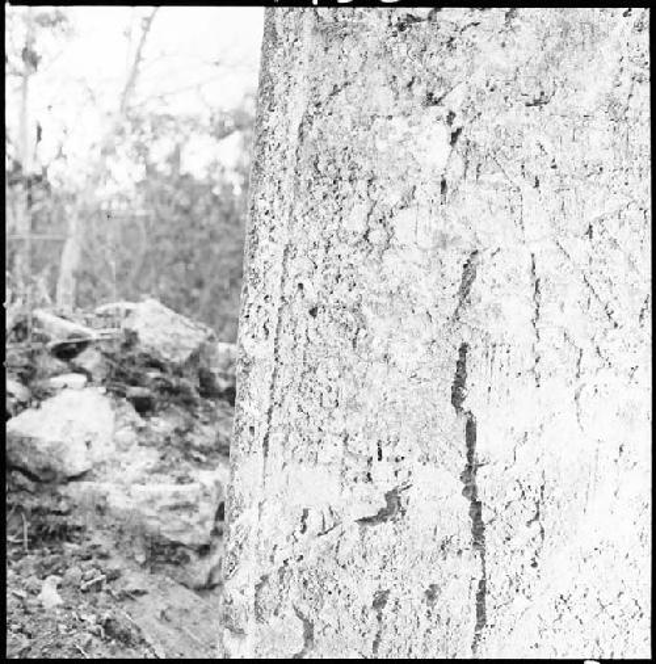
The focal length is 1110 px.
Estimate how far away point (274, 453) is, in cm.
209.3
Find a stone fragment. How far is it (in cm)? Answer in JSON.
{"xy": [62, 435], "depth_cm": 382.6}
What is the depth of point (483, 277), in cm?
204.1
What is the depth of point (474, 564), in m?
2.038
